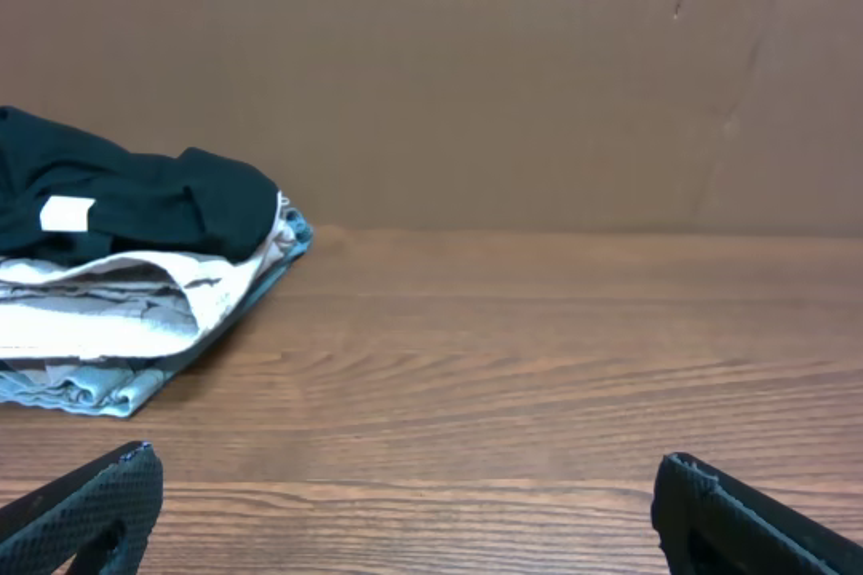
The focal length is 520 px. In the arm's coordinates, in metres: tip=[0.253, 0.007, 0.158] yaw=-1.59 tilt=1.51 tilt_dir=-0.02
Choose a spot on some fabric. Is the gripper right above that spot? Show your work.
Fabric: at (87, 388)
Where the gripper would land: below the picture
Offset right in the picture ≈ -0.197 m
Offset up in the picture ≈ 0.185 m
Picture right, in the arm's axes = (cos(yaw), sin(yaw)) = (cos(-1.59), sin(-1.59)) = (-0.019, -1.000)
Picture up, in the arm's axes = (-sin(yaw), cos(yaw)) = (1.000, -0.019)
Move = offset right · picture right + offset up · picture up = -0.197 · (-0.019, -1.000) + 0.185 · (1.000, -0.019) = (0.189, 0.193) m
Target = tip + move = (0.253, 0.007) + (0.189, 0.193) = (0.442, 0.200) m
Length of the move = √(0.189² + 0.193²) = 0.270 m
Lined up (within 0.02 m)? 0.270 ≥ 0.02, so no
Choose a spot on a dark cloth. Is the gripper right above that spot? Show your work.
Dark cloth: at (190, 202)
Where the gripper would land: below the picture
Offset right in the picture ≈ -0.161 m
Offset up in the picture ≈ 0.301 m
Picture right, in the arm's axes = (cos(yaw), sin(yaw)) = (cos(-1.59), sin(-1.59)) = (-0.019, -1.000)
Picture up, in the arm's axes = (-sin(yaw), cos(yaw)) = (1.000, -0.019)
Move = offset right · picture right + offset up · picture up = -0.161 · (-0.019, -1.000) + 0.301 · (1.000, -0.019) = (0.304, 0.155) m
Target = tip + move = (0.253, 0.007) + (0.304, 0.155) = (0.557, 0.162) m
Length of the move = √(0.304² + 0.155²) = 0.341 m
Lined up (within 0.02 m)? 0.341 ≥ 0.02, so no
